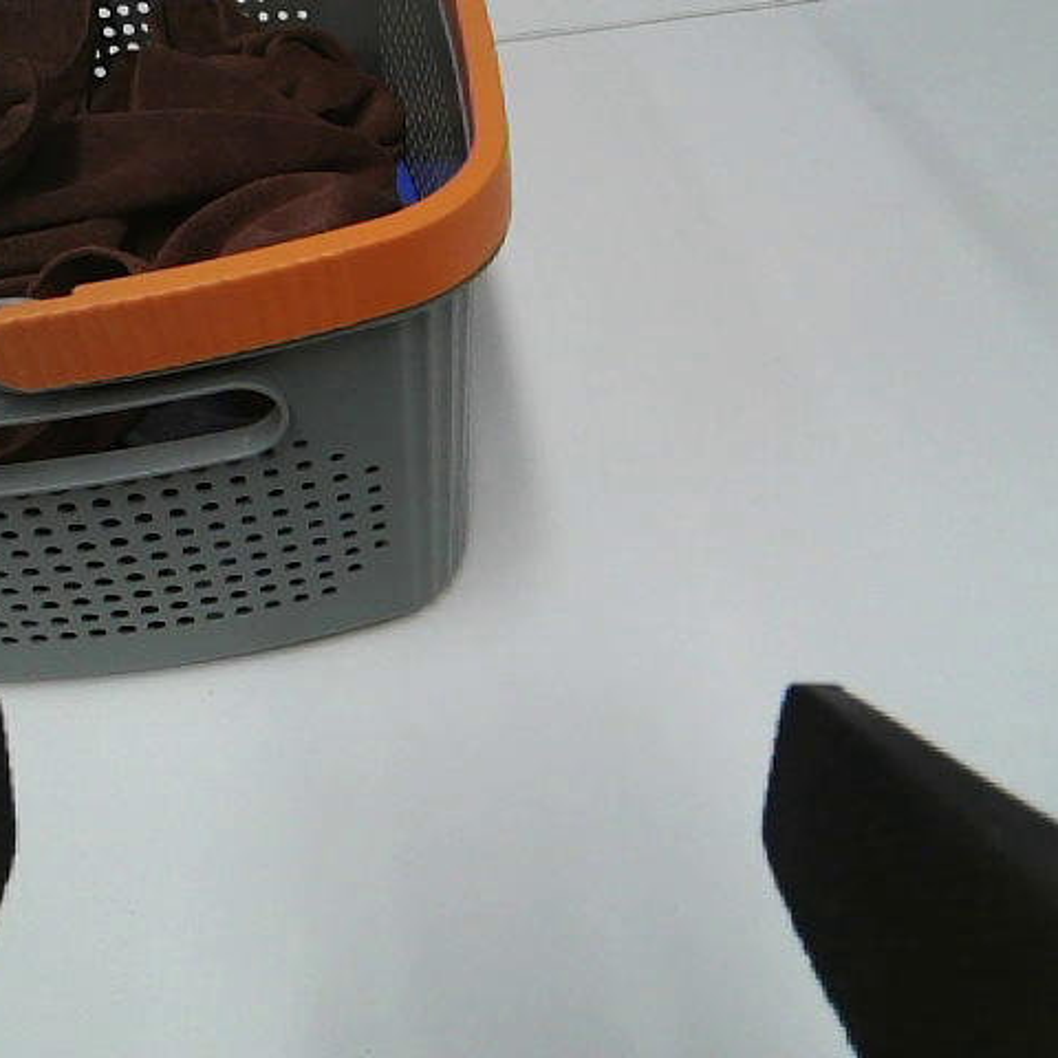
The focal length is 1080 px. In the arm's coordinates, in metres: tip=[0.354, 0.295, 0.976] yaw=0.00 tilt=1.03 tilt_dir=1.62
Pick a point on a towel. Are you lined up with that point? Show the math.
Towel: pixel (164, 142)
Spot straight below the gripper: below the picture
Error right in the picture ≈ -0.095 m
Error up in the picture ≈ 0.319 m
Picture right, in the arm's axes = (cos(yaw), sin(yaw)) = (cos(0.00), sin(0.00)) = (1.000, 0.000)
Picture up, in the arm's axes = (-sin(yaw), cos(yaw)) = (0.000, 1.000)
Move = error right × picture right + error up × picture up = -0.095 × (1.000, 0.000) + 0.319 × (0.000, 1.000) = (-0.095, 0.319) m
New position = tip + move = (0.354, 0.295) + (-0.095, 0.319) = (0.259, 0.614) m
Length of the move = √((-0.095)² + 0.319²) = 0.333 m
Lined up (within 0.02 m)? 0.333 ≥ 0.02, so no
